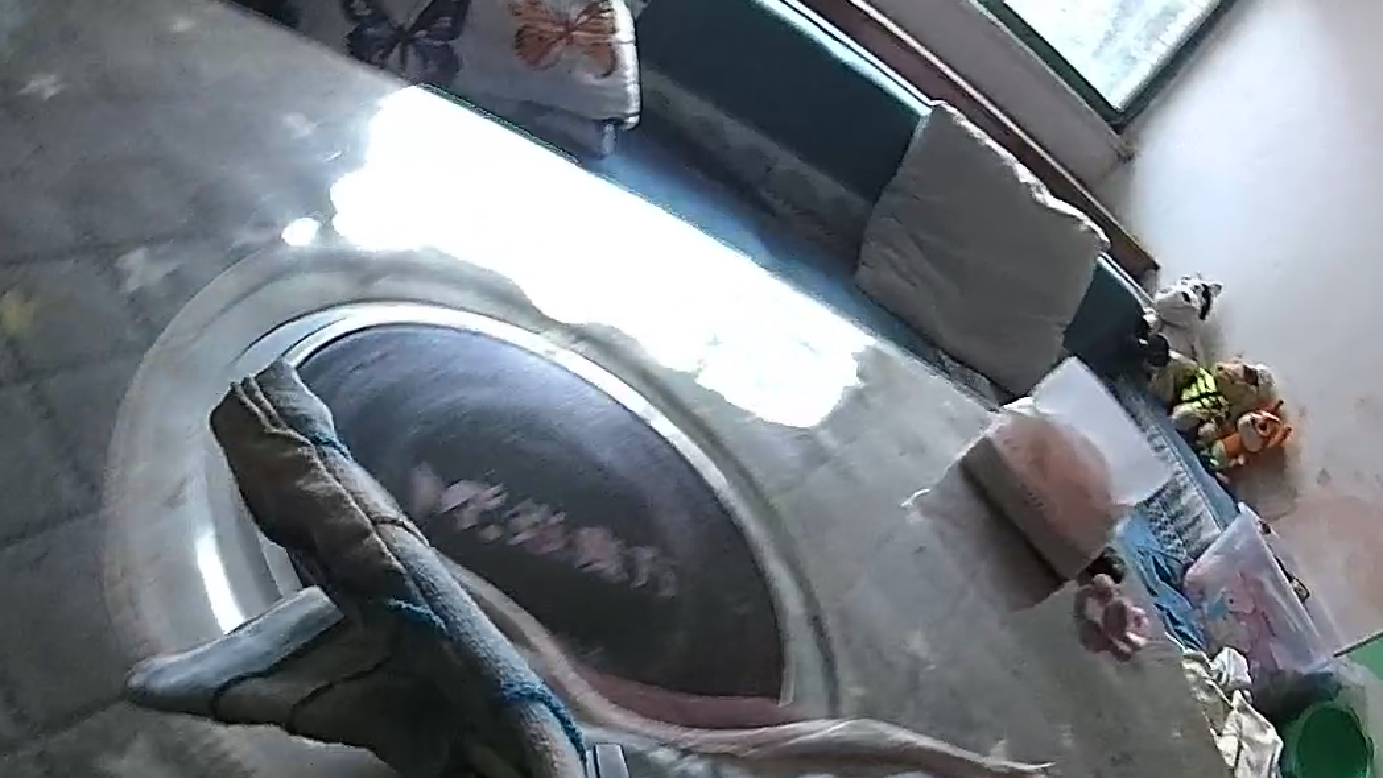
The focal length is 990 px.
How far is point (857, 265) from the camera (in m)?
1.973
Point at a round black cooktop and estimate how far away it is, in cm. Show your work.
Location: (527, 475)
Opposite edges: (346, 333), (783, 672)
Apparent span = √((783 - 346)² + (672 - 333)²) = 553 px
Real span ≈ 22.9 cm
Depth = focal length · real span / apparent span = 990 · 22.9 / 553 = 41.0 cm
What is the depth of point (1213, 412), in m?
2.064
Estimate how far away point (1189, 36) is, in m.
2.434
